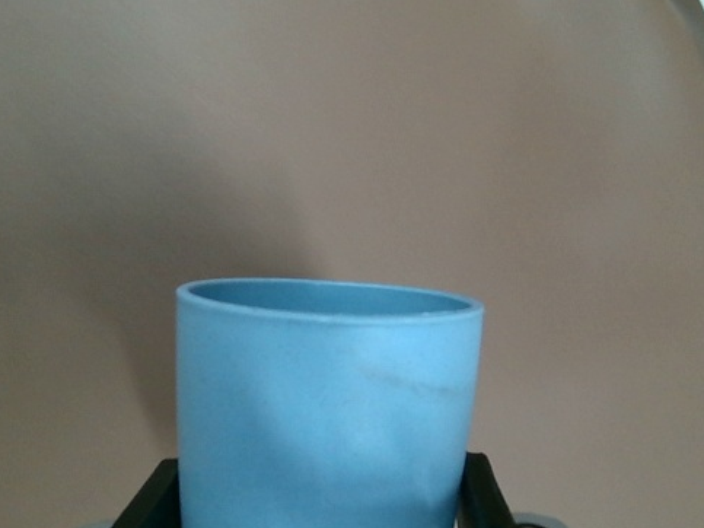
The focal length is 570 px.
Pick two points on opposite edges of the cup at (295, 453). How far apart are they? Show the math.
True span ≈ 6.8 cm
Edges: (180, 453), (464, 453)
Apparent span = 464 - 180 = 284 px
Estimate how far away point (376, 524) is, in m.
0.122
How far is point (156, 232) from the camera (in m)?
0.259
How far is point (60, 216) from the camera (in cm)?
25.2
